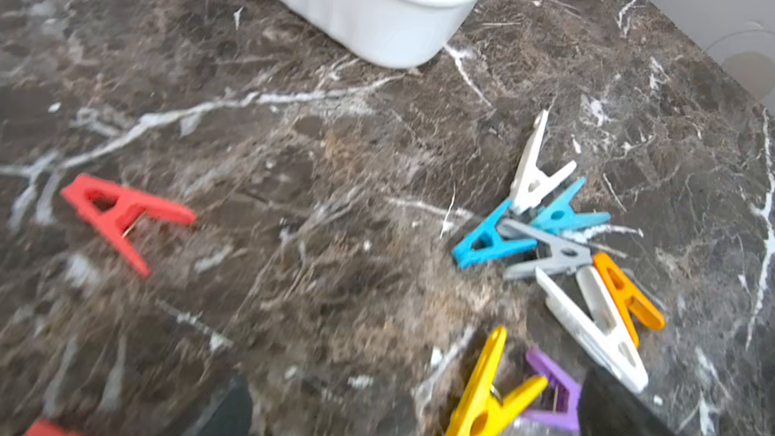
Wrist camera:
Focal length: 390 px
(1) The blue peg at (483, 246) closer than 30 centimetres to the fingertips? True or false?
Solution: True.
(2) The yellow clothespin at (480, 417) closer than 20 centimetres to the fingertips? True or false?
Solution: True.
(3) The grey clothespin at (571, 255) closer than 30 centimetres to the fingertips? True or false?
Solution: True.
(4) The purple clothespin at (560, 417) closer than 30 centimetres to the fingertips? True or false?
Solution: True.
